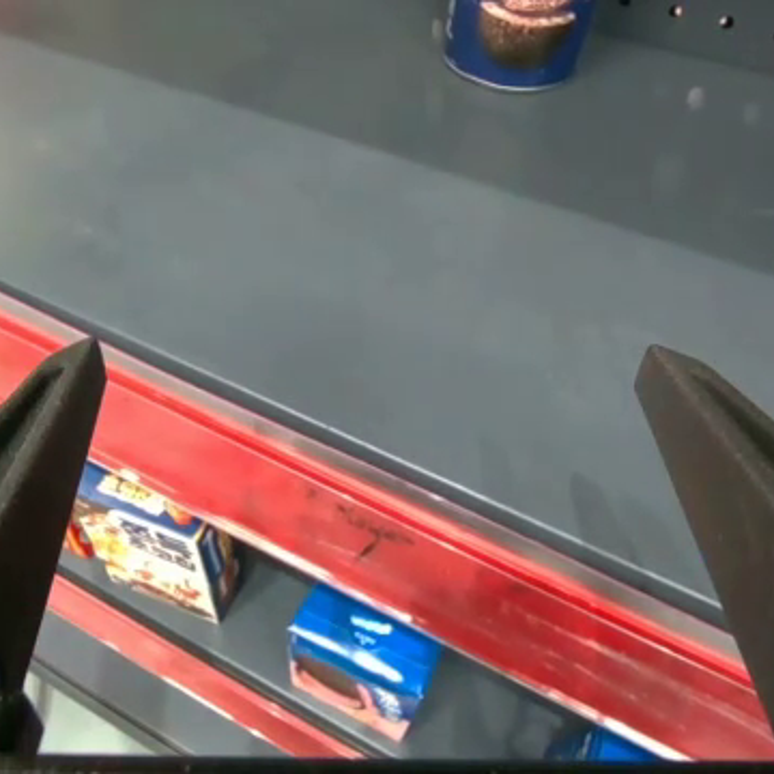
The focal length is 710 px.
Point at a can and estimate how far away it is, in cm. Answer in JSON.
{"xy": [512, 39], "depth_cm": 30.4}
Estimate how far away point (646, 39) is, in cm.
34.8
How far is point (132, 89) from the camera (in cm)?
31.1
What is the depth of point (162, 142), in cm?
28.8
